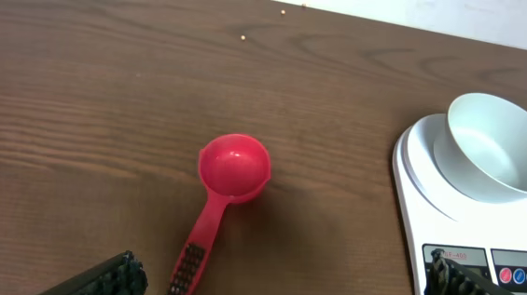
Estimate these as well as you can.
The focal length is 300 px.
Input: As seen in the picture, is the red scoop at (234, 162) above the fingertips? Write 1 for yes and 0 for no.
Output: 1
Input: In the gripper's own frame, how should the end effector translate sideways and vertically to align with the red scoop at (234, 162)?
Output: left 5.2 centimeters; down 5.4 centimeters
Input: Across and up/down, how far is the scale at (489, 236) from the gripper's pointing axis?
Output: right 19.8 centimeters; down 11.8 centimeters
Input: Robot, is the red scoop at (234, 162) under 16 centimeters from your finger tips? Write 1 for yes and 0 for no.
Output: 0
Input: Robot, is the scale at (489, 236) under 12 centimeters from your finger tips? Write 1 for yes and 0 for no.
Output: 0
